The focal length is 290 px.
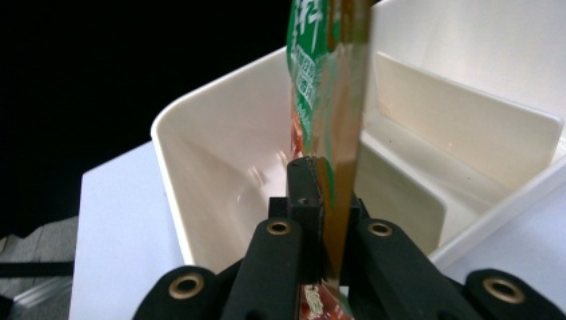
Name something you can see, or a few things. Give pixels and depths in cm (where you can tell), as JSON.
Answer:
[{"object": "tray", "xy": [467, 134], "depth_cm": 17.9}, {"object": "pouch", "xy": [327, 100]}]

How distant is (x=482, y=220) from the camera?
0.120 m

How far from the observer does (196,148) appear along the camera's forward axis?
0.628 ft

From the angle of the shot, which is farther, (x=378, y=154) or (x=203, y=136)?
(x=378, y=154)

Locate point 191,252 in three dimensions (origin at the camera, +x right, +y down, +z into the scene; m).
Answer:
(-0.032, 0.032, 0.100)

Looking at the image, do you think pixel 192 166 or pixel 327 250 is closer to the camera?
pixel 327 250

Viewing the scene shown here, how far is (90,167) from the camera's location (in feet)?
2.980

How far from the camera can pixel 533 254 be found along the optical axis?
152mm

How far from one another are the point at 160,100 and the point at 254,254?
85.6 cm

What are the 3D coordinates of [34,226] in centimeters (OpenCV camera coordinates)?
(-88.8, 23.7, 102.9)

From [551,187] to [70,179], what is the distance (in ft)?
3.682

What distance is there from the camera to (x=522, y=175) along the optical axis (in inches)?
6.27

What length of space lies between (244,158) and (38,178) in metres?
0.980

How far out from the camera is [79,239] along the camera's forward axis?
0.247 meters

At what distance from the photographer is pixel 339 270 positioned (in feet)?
0.241

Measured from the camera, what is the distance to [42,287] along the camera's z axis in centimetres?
103.8

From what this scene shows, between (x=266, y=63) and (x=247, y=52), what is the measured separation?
0.671m

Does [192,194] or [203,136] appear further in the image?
[203,136]
